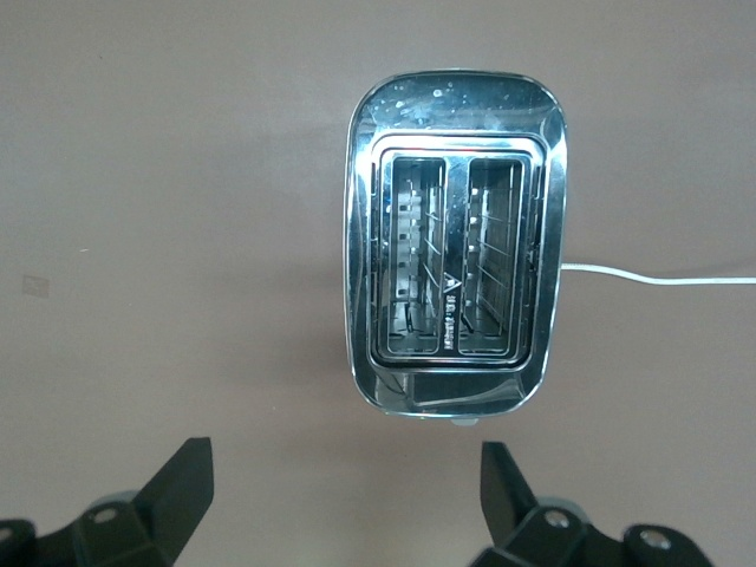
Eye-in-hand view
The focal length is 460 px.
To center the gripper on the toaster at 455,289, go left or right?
Right!
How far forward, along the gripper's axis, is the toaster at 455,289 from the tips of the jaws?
About 16.5 cm, forward only.
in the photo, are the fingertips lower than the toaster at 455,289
Yes.
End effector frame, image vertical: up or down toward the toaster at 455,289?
It has to go up to point at the toaster at 455,289.
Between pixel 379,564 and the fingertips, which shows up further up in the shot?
The fingertips are further up in the shot.
